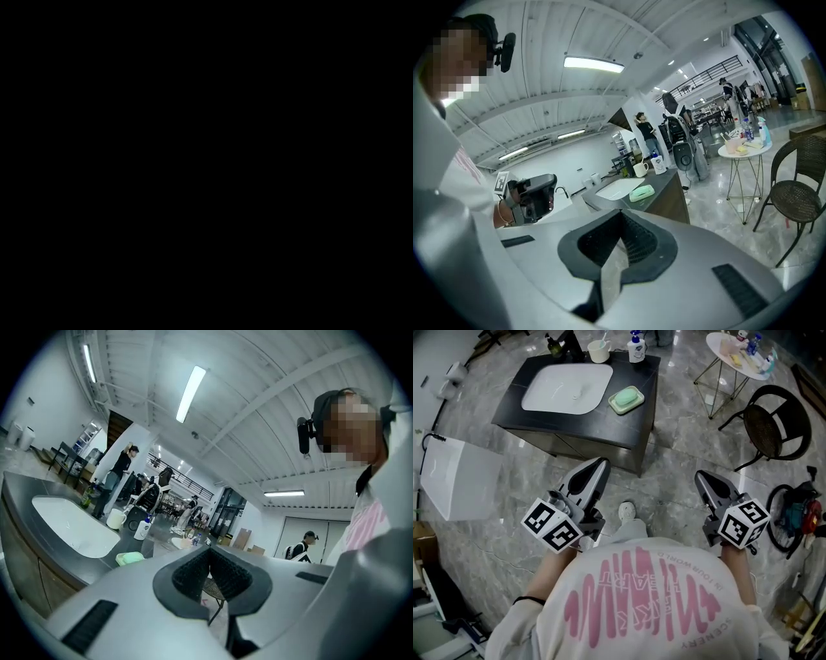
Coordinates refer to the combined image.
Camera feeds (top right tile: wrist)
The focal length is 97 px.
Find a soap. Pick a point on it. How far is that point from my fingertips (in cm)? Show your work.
Where the fingertips would meet: at (614, 206), depth ≈ 10.7 cm
Soap: at (642, 192), depth ≈ 46.1 cm
Ahead = object depth - fingertip depth = 46.1 - 10.7 = 35.4 cm
Right of the fingertips ≈ 11.2 cm
Down from the fingertips ≈ 10.2 cm
Straight-line distance = √(ahead² + right² + down²) = √(35.4² + 11.2² + 10.2²) = 38.5 cm
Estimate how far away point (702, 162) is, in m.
1.407
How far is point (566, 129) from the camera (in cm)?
352.9
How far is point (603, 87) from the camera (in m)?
2.403
